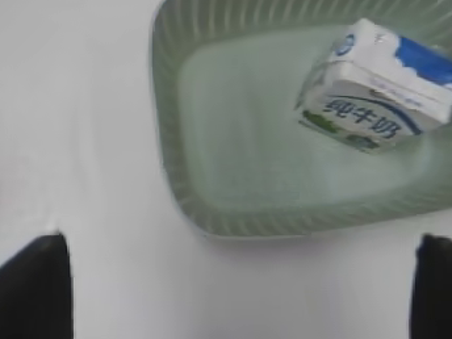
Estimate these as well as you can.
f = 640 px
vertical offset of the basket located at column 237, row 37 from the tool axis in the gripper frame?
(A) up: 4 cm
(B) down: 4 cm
B
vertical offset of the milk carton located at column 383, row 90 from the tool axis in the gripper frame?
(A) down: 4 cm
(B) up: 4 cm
A
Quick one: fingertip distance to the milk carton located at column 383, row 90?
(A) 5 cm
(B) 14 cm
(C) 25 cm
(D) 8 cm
C
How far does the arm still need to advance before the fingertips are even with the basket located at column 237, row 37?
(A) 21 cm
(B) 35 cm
B
